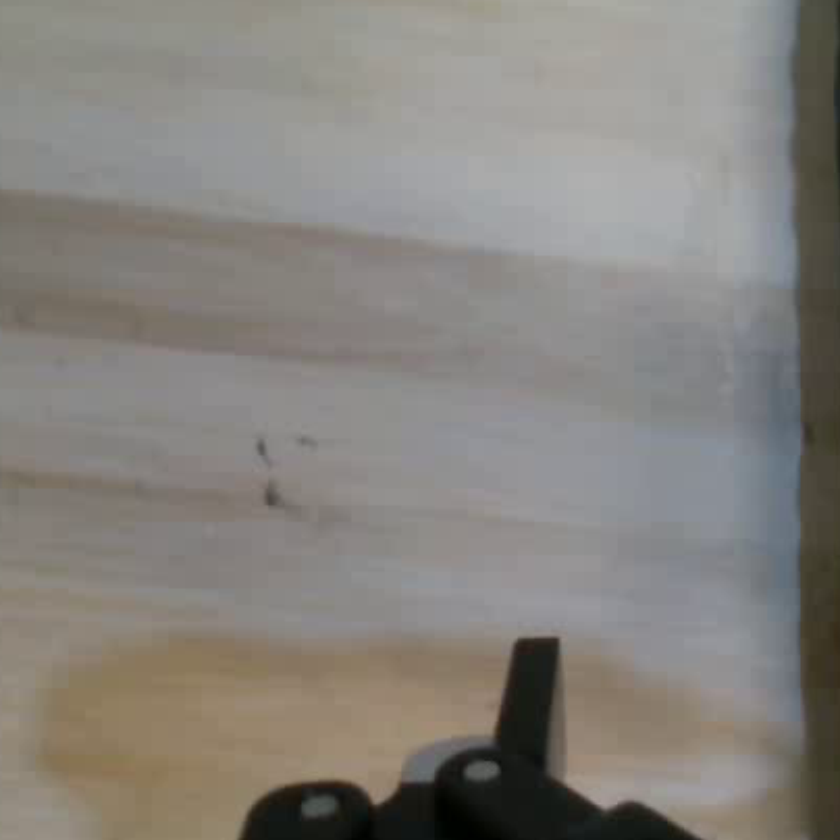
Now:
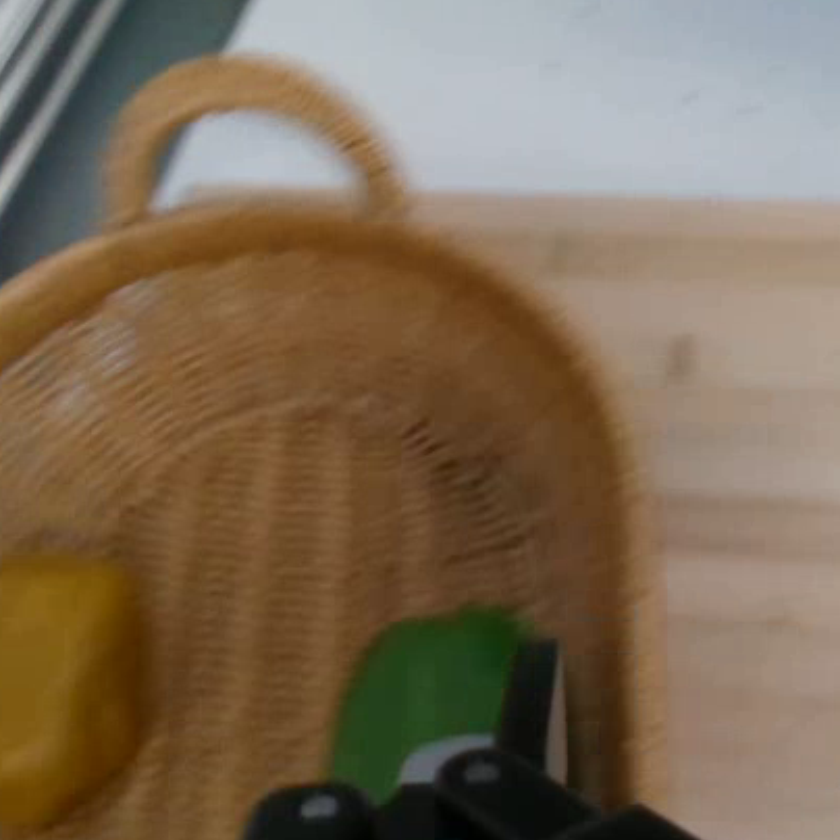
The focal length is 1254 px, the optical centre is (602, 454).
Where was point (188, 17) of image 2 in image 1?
out of view
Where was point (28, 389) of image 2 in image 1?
out of view
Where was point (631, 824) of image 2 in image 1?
on the gripper
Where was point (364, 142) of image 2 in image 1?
out of view
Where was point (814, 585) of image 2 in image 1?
[353, 414]
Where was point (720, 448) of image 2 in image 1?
[187, 111]
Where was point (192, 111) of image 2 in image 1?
out of view
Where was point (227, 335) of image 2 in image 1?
out of view
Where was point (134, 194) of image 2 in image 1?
out of view
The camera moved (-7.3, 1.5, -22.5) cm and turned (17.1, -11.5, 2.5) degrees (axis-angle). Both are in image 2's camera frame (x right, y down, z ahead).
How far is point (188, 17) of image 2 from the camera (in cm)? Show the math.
In image 1: out of view, so can't triangulate
Estimated depth ≈ 64.8 cm
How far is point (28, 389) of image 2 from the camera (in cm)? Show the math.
In image 1: out of view, so can't triangulate
Estimated depth ≈ 45.4 cm
